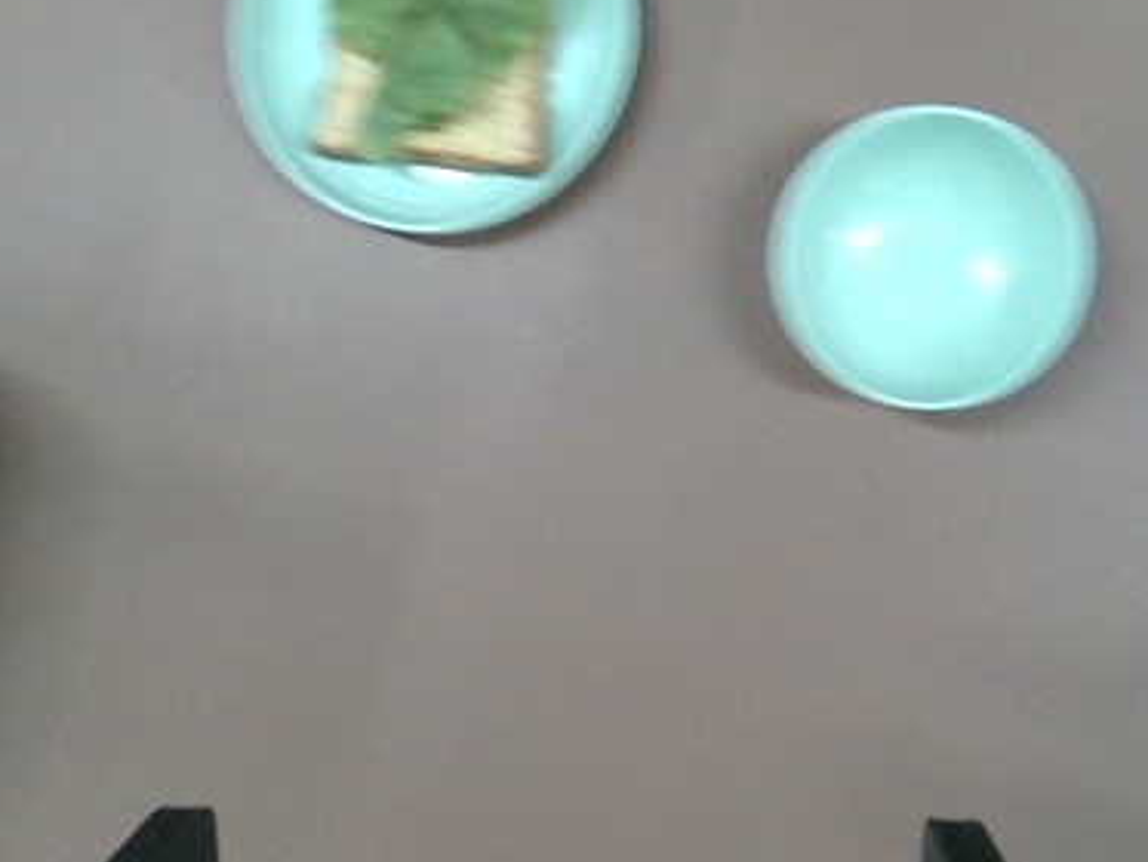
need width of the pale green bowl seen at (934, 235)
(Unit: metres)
0.143 meters.
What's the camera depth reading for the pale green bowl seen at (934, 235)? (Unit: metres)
0.571 meters.
